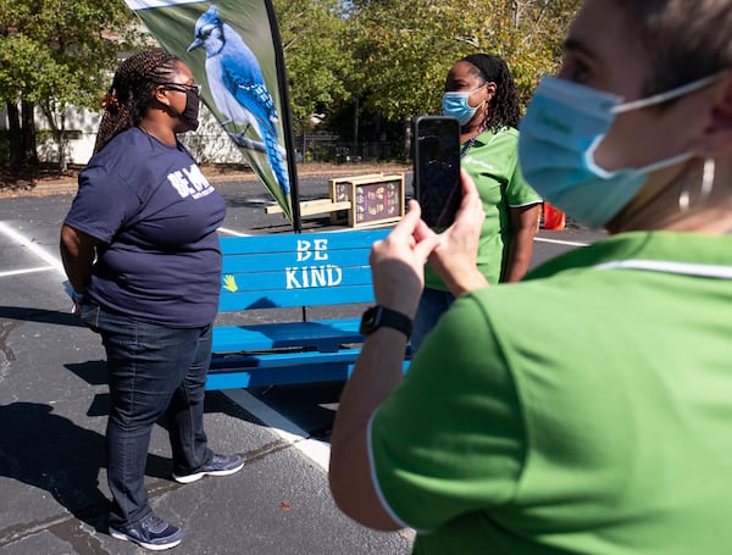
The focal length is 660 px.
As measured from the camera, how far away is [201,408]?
11.0 ft

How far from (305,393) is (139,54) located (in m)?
2.47

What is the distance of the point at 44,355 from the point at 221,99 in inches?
104

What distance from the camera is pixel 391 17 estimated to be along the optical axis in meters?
16.6

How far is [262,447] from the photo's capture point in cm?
380

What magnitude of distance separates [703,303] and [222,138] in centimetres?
2845

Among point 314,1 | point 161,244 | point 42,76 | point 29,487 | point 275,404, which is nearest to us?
point 161,244

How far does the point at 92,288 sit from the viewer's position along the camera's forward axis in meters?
2.73

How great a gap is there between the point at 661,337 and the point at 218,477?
310cm

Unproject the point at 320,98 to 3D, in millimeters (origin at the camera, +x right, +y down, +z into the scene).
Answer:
(-1901, -7453, 27531)

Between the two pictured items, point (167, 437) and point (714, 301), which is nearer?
point (714, 301)

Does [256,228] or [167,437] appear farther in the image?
[256,228]

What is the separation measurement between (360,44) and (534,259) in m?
14.3

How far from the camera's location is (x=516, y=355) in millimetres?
735

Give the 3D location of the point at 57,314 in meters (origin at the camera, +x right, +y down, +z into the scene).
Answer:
(-2.93, 0.35, 6.30)

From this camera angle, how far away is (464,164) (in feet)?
9.66

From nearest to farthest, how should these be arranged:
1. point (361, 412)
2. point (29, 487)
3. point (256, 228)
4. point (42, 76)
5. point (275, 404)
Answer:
point (361, 412), point (29, 487), point (275, 404), point (256, 228), point (42, 76)

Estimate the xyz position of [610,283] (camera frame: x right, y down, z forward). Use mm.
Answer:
(282, 7, 763)

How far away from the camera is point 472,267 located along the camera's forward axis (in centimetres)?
133

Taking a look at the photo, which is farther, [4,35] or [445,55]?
[4,35]

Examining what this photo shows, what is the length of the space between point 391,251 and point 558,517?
0.51m

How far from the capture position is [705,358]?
0.75 meters

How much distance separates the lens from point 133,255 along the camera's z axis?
2658 mm
